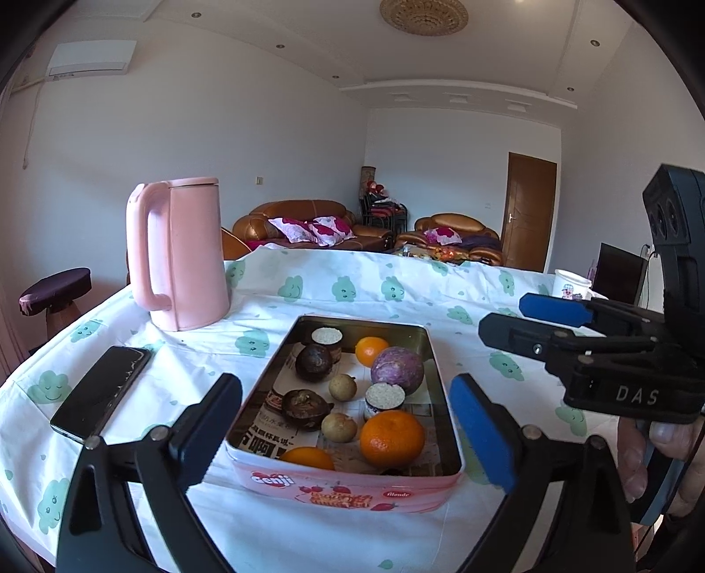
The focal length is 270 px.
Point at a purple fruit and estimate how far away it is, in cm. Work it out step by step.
Pixel: (396, 371)
Opposite edges: (374, 360), (424, 377)
Size in pixels = sqrt((424 - 374)**2 + (377 - 360)**2) = 53 px
Physical size ~ 4.8 cm
Distance = focal length * physical size / size in pixels = 270 * 4.8 / 53 = 24.5 cm
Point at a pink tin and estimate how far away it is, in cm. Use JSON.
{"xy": [343, 487], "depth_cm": 12.7}
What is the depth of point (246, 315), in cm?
38.9
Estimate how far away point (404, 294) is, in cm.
49.7
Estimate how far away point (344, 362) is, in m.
0.301
